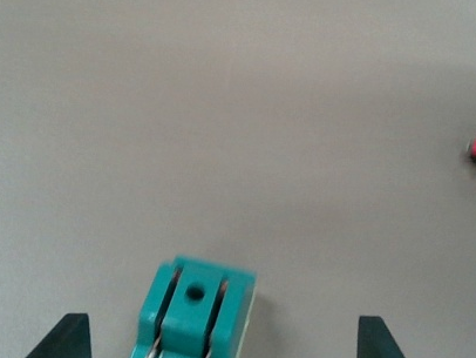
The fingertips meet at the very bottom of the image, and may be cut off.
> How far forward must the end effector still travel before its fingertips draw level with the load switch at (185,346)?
28 mm
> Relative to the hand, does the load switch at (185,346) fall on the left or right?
left
